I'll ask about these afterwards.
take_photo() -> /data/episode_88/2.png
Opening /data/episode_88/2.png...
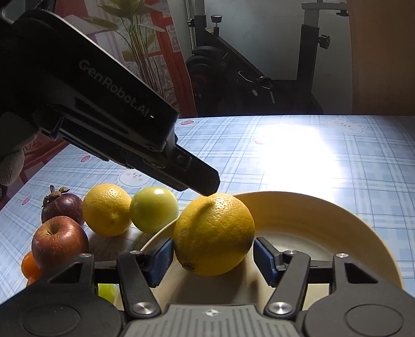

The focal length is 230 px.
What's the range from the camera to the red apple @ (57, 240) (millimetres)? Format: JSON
{"estimate_mm": 170}
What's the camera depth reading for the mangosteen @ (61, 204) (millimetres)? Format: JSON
{"estimate_mm": 223}
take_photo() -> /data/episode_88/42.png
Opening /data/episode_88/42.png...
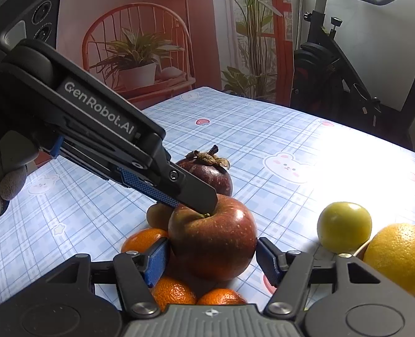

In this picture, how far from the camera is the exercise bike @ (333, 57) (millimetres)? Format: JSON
{"estimate_mm": 855}
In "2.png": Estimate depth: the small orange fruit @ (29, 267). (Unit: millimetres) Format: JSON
{"estimate_mm": 177}
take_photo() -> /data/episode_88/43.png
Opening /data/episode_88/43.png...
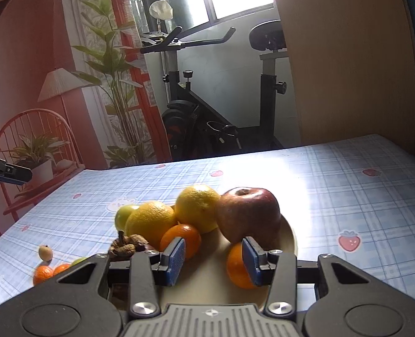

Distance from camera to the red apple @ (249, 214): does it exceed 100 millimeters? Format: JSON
{"estimate": true}
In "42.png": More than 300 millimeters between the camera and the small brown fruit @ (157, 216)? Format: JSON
{"estimate": false}
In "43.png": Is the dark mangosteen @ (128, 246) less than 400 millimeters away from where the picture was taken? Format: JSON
{"estimate": true}
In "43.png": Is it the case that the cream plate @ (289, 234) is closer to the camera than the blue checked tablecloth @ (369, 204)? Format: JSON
{"estimate": true}
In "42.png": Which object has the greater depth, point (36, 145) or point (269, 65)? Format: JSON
{"estimate": "point (269, 65)"}
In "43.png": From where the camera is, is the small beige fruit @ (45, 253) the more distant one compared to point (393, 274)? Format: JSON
{"estimate": true}
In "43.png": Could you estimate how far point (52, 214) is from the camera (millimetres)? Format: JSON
{"estimate_mm": 437}
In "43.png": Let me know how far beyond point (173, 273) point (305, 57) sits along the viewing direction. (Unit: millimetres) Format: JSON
{"estimate_mm": 373}
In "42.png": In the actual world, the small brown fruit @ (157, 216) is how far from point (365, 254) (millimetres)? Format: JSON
{"estimate_mm": 165}
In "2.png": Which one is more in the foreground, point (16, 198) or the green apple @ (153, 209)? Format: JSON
{"estimate": "green apple @ (153, 209)"}
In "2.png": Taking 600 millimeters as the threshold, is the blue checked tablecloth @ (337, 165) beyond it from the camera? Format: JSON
{"estimate": false}
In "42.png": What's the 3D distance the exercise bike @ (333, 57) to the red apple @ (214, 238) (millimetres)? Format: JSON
{"estimate_mm": 1077}
